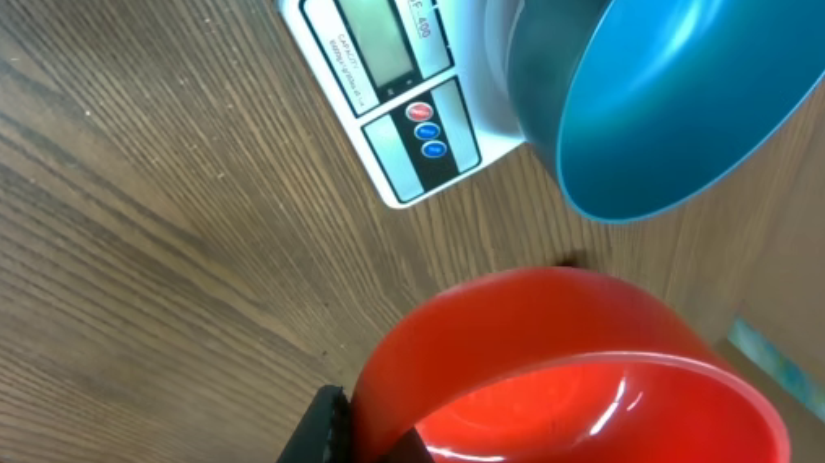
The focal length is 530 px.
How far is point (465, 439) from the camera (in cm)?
10.5
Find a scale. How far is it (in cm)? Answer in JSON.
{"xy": [401, 8], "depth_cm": 23.4}
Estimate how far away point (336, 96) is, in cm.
25.5
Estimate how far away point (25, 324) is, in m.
0.277
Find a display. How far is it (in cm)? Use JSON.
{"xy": [372, 21], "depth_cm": 23.4}
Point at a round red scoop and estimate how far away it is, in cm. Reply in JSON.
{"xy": [567, 436], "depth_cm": 10.7}
